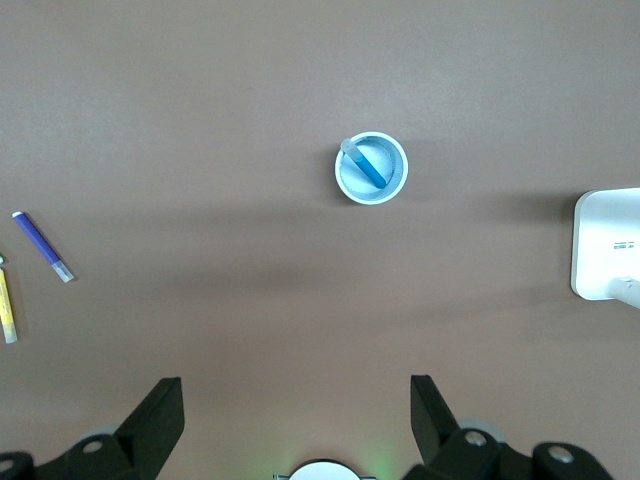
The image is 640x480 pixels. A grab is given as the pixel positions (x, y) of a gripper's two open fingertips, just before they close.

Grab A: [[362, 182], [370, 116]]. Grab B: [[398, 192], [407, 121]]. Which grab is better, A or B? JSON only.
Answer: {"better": "A", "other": "finger_hits_object"}

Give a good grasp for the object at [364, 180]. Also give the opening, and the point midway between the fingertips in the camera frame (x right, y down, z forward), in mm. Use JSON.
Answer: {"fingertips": [[379, 206], [396, 137]], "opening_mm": 90, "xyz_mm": [86, -90, 503]}

